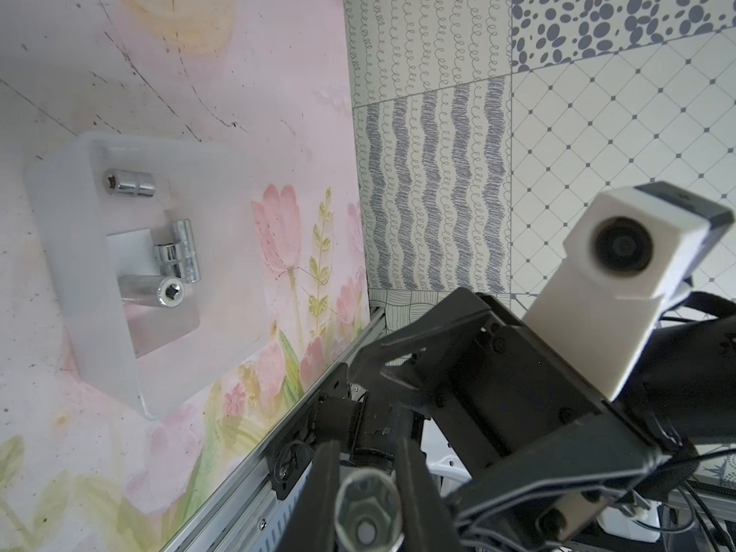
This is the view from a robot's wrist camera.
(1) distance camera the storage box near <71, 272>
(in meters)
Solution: 0.184 m
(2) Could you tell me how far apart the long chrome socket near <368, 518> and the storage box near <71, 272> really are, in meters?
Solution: 0.207 m
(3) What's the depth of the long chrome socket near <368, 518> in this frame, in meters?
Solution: 0.068 m
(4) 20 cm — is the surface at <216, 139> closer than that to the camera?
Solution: No
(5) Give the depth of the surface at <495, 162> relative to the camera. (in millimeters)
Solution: 595 mm
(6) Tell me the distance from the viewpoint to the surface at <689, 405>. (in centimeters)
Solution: 17.2 cm
